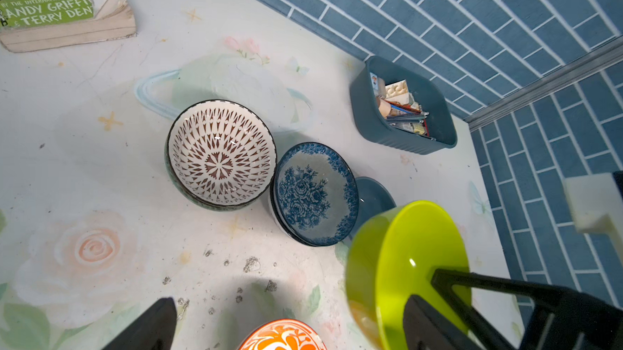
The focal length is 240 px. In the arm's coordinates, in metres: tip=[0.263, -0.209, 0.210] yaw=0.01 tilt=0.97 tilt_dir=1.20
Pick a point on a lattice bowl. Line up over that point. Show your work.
Lattice bowl: at (219, 150)
Going straight down, the gripper lands at: (199, 285)
Gap right in the picture ≈ -0.002 m
Gap up in the picture ≈ 0.143 m
Picture right, in the arm's axes = (cos(yaw), sin(yaw)) = (cos(0.01), sin(0.01)) = (1.000, 0.010)
Picture up, in the arm's axes = (-sin(yaw), cos(yaw)) = (-0.010, 1.000)
Move = gap right * picture right + gap up * picture up = -0.002 * (1.000, 0.010) + 0.143 * (-0.010, 1.000) = (-0.003, 0.143) m
Target = tip + move = (0.263, -0.209) + (-0.003, 0.143) = (0.260, -0.066) m
Distance to move = sqrt((-0.003)^2 + 0.143^2) = 0.143 m
Lined up before the move (within 0.02 m)? 0.143 >= 0.02, so no
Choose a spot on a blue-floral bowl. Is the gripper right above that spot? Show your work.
Blue-floral bowl: at (315, 185)
Going straight down, the gripper lands at: (199, 285)
Gap right in the picture ≈ 0.136 m
Gap up in the picture ≈ 0.119 m
Picture right, in the arm's axes = (cos(yaw), sin(yaw)) = (cos(0.01), sin(0.01)) = (1.000, 0.010)
Picture up, in the arm's axes = (-sin(yaw), cos(yaw)) = (-0.010, 1.000)
Move = gap right * picture right + gap up * picture up = 0.136 * (1.000, 0.010) + 0.119 * (-0.010, 1.000) = (0.135, 0.120) m
Target = tip + move = (0.263, -0.209) + (0.135, 0.120) = (0.398, -0.089) m
Distance to move = sqrt(0.135^2 + 0.120^2) = 0.181 m
Lined up (within 0.02 m)? 0.181 >= 0.02, so no
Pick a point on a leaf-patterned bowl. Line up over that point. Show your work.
Leaf-patterned bowl: at (285, 341)
Going straight down, the gripper lands at: (199, 285)
Gap right in the picture ≈ 0.091 m
Gap up in the picture ≈ -0.053 m
Picture right, in the arm's axes = (cos(yaw), sin(yaw)) = (cos(0.01), sin(0.01)) = (1.000, 0.010)
Picture up, in the arm's axes = (-sin(yaw), cos(yaw)) = (-0.010, 1.000)
Move = gap right * picture right + gap up * picture up = 0.091 * (1.000, 0.010) + (-0.053) * (-0.010, 1.000) = (0.092, -0.052) m
Target = tip + move = (0.263, -0.209) + (0.092, -0.052) = (0.355, -0.261) m
Distance to move = sqrt(0.092^2 + (-0.052)^2) = 0.106 m
Lined up before the move (within 0.02 m)? 0.106 >= 0.02, so no
